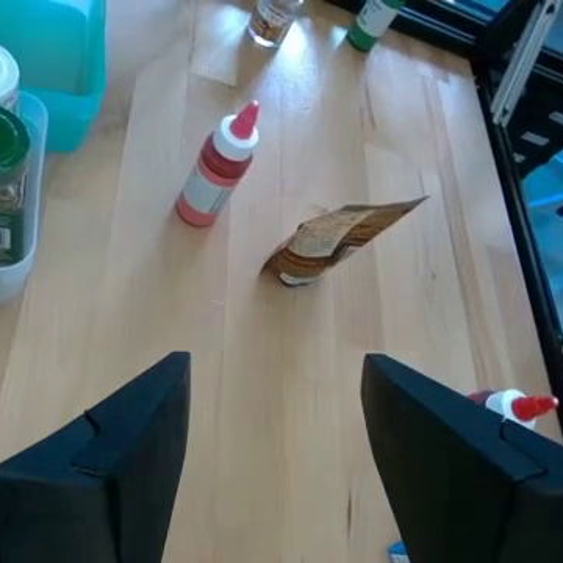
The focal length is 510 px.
Operator: Measured only along the gripper's pointing direction, how far away from the fingertips is the brown packet? Use a full sentence.
Robot: For the fingertips to be even with the brown packet, the arm must advance 0.246 metres.
Operator: how far forward along the approach axis is the small bottle located at (229, 147) relative to the finger tips
Use a full sentence.
Robot: The forward offset of the small bottle located at (229, 147) from the gripper's fingertips along the tool axis is 0.242 metres.
Operator: Find the gripper displacement, left-right and up-down in the camera view, that aligns it with the small bottle located at (229, 147). Use a full sentence.
Robot: To line the gripper up with the small bottle located at (229, 147), it should move 0.011 metres to the left and 0.028 metres up.
Operator: Should the jaws be shifted right to match up with the brown packet? Answer yes or no.
Robot: yes
